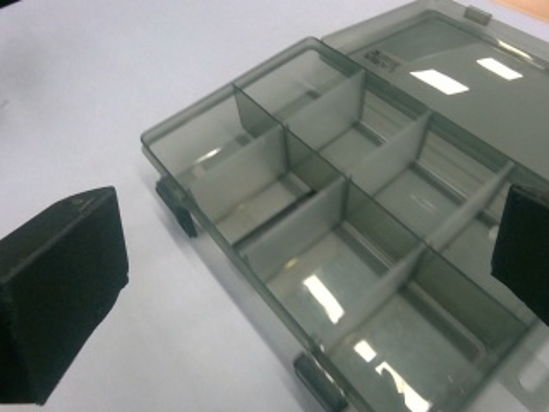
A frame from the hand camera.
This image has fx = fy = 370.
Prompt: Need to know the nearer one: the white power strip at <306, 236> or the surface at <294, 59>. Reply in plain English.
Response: I can't answer that: there isn't a white power strip in the photo.

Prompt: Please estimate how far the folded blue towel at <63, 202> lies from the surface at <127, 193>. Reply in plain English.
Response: I can't spot any folded blue towel.

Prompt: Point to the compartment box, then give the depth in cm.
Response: <364, 213>, 18.7 centimeters

